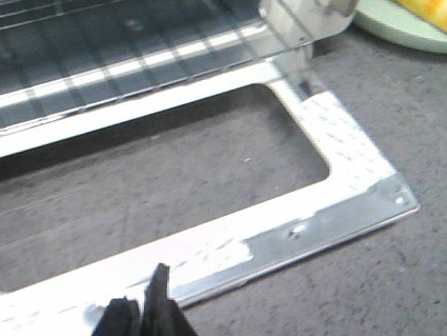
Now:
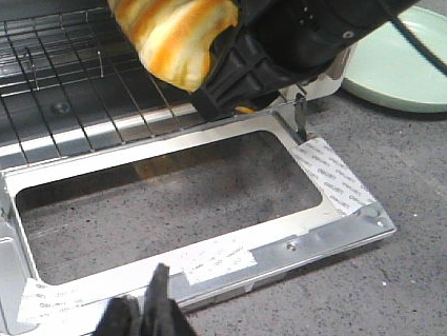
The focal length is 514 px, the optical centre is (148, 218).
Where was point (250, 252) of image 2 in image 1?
[245, 243]
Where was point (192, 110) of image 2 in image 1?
[170, 59]
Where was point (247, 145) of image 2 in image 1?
[239, 100]
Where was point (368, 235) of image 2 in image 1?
[386, 216]
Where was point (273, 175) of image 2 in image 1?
[271, 136]
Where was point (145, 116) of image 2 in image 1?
[112, 69]
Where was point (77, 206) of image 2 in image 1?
[36, 183]
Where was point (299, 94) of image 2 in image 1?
[302, 37]
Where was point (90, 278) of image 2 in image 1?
[49, 283]
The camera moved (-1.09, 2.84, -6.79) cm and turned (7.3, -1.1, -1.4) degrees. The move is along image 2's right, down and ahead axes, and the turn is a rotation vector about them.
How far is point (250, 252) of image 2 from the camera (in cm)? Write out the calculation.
Same point in image 1: (245, 243)
Lens distortion: small
Without the rotation = (245, 243) rotated by (-7.3, 1.1, 1.4) degrees = (255, 312)
Disparity in y = 312 - 252 = 60 px
Pixels from centre = 312 - 218 = 94 px
Depth = (focal length * move down - pixels from centre * move ahead) / disparity = (514 * 2.84 - 94 * (-6.79)) / 60 = (1459.76 - (-638.26)) / 60 = 2098.02 / 60 = 35.0 cm
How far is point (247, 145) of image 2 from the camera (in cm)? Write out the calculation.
Same point in image 1: (239, 100)
Lens distortion: small
Without the rotation = (239, 100) rotated by (-7.3, 1.1, 1.4) degrees = (249, 169)
Disparity in y = 169 - 145 = 24 px
Pixels from centre = 169 - 218 = -49 px
Depth = (focal length * move down - pixels from centre * move ahead) / disparity = (514 * 2.84 - (-49) * (-6.79)) / 24 = (1459.76 - 332.71) / 24 = 1127.05 / 24 = 47.0 cm
